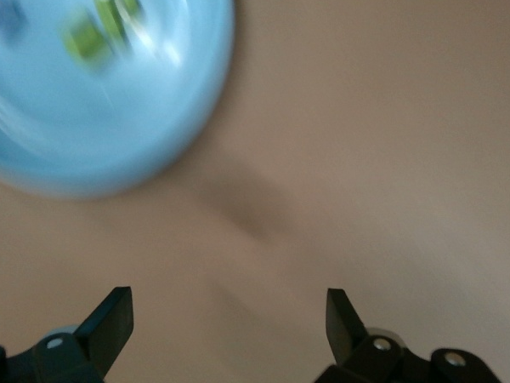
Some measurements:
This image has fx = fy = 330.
Is the fingertip distance to the blue plate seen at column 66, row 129 shorter than 20 cm?
1. No 2. Yes
2.
